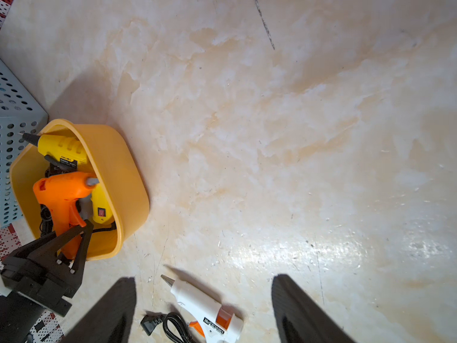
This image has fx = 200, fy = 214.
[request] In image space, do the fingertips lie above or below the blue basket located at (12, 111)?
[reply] Below
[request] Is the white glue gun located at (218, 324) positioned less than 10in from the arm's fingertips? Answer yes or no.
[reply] Yes
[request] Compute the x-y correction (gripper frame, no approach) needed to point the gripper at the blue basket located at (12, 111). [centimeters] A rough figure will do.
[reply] 28cm left, 4cm up
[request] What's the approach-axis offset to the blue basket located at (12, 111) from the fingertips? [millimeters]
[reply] 246mm
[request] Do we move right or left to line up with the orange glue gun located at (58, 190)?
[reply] Left
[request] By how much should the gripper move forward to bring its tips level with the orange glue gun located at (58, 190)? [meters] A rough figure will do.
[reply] 0.16m
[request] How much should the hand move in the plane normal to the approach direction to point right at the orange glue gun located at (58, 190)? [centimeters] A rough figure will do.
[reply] 18cm left, 4cm down
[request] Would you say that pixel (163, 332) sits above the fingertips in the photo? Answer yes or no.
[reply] No
